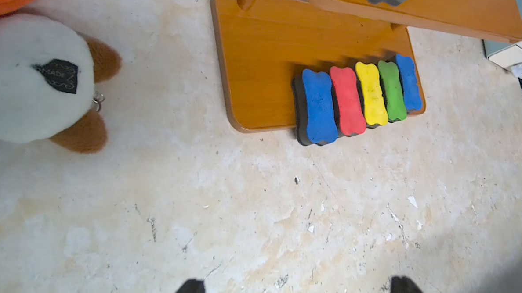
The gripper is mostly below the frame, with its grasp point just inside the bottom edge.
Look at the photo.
The brown-white plush at <16, 70> is the target. How far do I shift sideways and vertically to align? -> Left by 0.162m, up by 0.040m.
Is the yellow eraser at <365, 70> positioned to the left or right of the gripper in this frame? -> Right.
How much reach is still needed along the approach axis to get level with the yellow eraser at <365, 70>? -> 0.271m.
